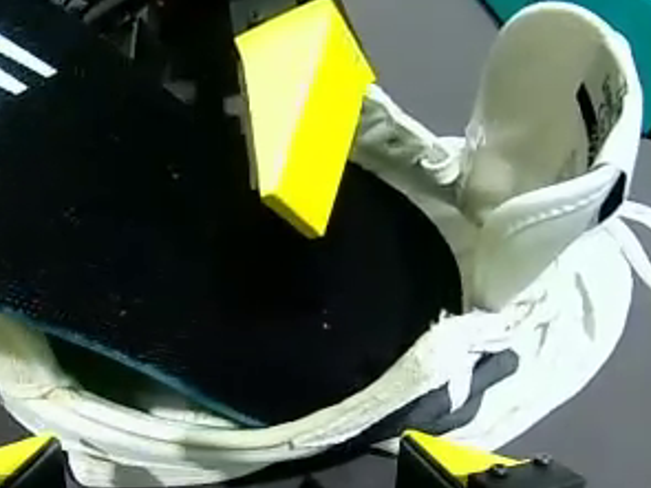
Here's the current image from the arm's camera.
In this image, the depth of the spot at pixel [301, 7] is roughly 8.2 centimeters.
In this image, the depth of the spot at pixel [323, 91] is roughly 7.9 centimeters.
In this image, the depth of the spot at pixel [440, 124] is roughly 31.7 centimeters.
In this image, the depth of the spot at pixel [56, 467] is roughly 9.4 centimeters.
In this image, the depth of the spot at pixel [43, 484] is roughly 8.4 centimeters.
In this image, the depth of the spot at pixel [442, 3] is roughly 43.7 centimeters.
